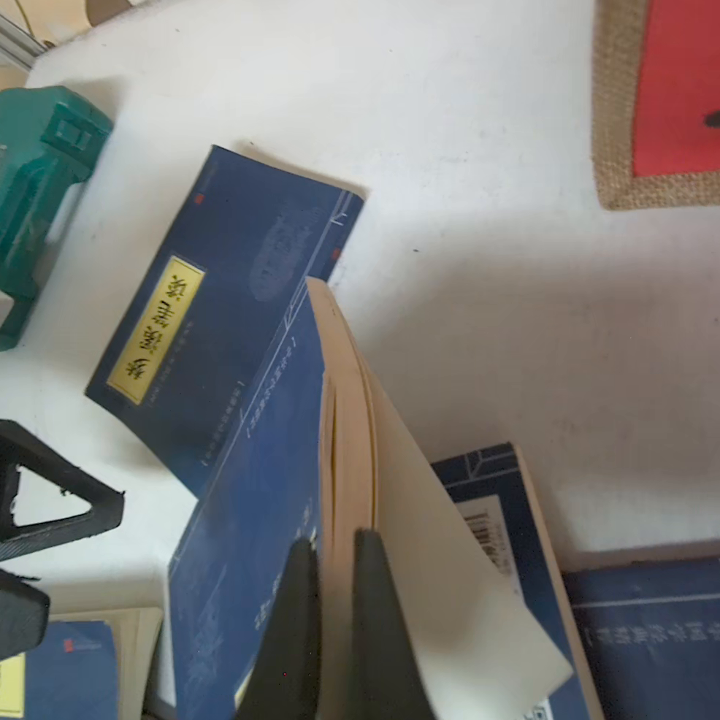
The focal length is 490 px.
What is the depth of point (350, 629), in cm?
7.7
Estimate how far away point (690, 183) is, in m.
0.19
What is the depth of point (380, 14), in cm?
33.8
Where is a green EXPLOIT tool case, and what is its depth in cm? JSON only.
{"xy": [36, 147], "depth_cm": 46.7}
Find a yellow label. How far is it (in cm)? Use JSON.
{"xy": [152, 336], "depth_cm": 33.7}
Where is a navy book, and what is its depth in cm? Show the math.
Location: (260, 229)
Opposite edges: (145, 444), (291, 173)
Apparent size = √((291 - 145)² + (444 - 173)²) = 308 px
Physical size ≈ 18.8 cm
Depth = focal length × physical size / apparent size = 490 × 18.8 / 308 = 29.9 cm
